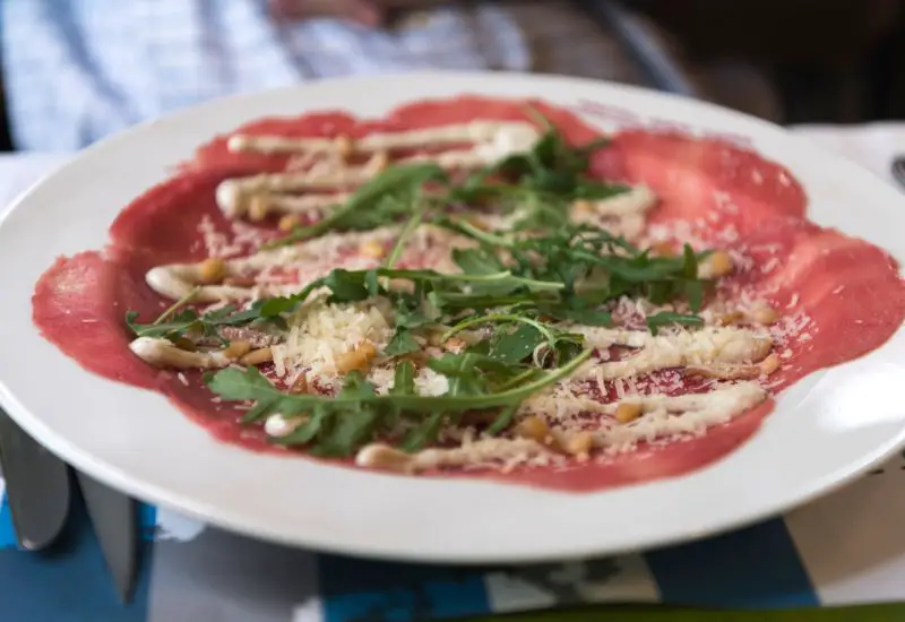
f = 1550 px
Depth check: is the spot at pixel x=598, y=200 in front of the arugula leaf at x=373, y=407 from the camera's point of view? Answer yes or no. no
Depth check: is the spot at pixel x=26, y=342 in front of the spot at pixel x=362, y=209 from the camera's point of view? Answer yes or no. yes
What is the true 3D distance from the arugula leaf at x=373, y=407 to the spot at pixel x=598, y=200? approximately 19.8 cm
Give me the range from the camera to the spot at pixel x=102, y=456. approximately 42.0 cm
